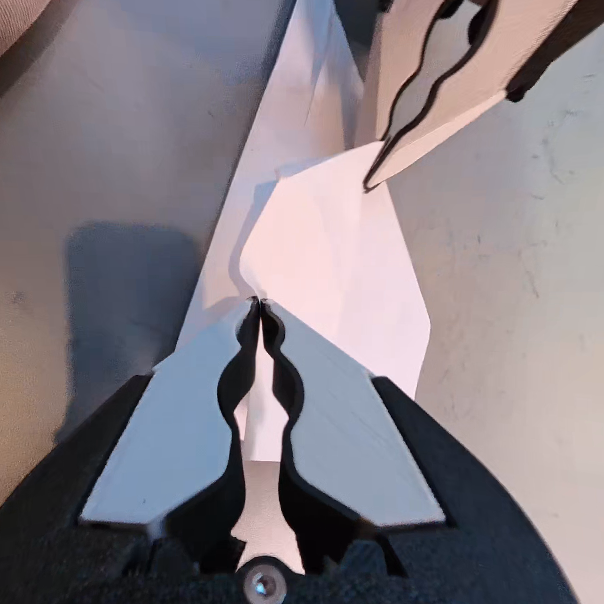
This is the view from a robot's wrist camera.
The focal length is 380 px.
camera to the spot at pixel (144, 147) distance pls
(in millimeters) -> 150 mm
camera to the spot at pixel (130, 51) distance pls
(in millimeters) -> 151 mm
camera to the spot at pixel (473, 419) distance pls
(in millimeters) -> 254 mm
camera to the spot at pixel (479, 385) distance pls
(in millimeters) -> 261 mm
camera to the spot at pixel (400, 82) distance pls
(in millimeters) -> 178 mm
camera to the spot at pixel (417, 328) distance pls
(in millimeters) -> 230 mm
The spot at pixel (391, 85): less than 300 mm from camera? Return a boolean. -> true
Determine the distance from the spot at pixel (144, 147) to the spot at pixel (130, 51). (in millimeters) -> 36 mm
